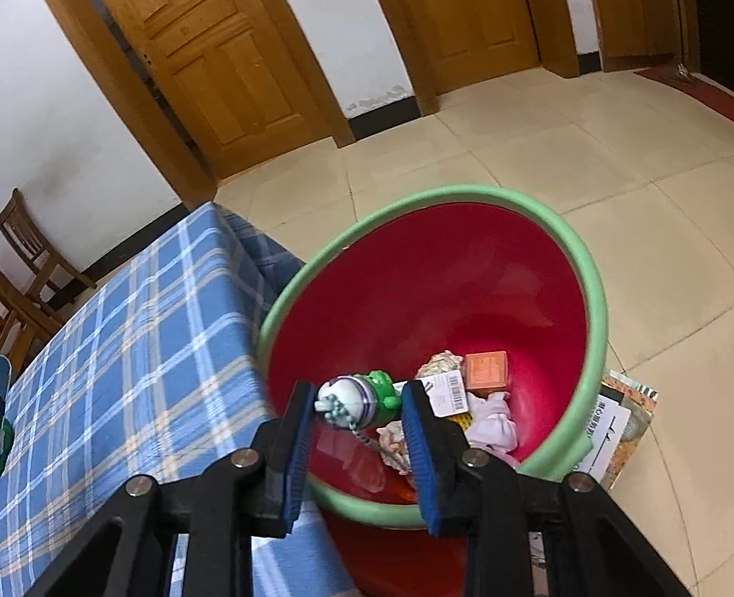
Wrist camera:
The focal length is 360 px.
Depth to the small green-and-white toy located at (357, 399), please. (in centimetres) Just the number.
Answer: 11.6
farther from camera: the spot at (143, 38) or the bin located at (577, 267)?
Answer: spot at (143, 38)
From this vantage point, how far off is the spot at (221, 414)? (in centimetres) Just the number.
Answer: 19.5
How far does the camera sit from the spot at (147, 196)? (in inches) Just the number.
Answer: 66.6
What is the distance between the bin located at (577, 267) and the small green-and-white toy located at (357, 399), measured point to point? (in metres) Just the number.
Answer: 0.154
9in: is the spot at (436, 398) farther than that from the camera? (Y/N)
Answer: Y
